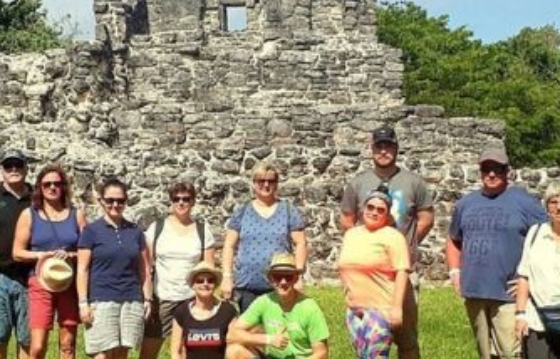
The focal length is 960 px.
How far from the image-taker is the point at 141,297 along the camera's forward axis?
21.6 feet

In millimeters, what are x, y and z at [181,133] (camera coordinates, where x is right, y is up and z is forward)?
(-1423, 669, 13935)

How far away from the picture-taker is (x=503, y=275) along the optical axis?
6.32 meters

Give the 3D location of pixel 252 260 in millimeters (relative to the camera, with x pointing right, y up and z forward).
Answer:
(-192, -561, 6690)

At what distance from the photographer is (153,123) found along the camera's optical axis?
1405cm

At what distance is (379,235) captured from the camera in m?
6.32

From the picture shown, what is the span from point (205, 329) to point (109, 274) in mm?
740

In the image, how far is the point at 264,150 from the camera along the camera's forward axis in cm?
1304

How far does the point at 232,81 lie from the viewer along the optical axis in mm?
18332

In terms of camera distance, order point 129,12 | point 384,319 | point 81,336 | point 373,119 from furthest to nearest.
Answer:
point 129,12 > point 373,119 > point 81,336 > point 384,319

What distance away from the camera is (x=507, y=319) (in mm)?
6327

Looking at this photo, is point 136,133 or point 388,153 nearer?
point 388,153

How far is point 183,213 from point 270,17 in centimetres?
1668

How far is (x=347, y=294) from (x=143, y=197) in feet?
20.7

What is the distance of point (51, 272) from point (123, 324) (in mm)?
592

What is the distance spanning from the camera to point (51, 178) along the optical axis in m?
6.50

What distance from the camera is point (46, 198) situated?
6.60 meters

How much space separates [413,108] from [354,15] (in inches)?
398

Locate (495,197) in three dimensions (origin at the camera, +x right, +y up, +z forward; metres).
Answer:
(1.44, -0.12, 6.48)

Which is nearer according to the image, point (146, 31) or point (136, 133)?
point (136, 133)

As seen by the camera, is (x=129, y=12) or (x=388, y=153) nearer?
(x=388, y=153)

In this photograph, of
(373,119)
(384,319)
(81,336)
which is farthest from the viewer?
(373,119)

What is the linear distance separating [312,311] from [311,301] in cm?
11
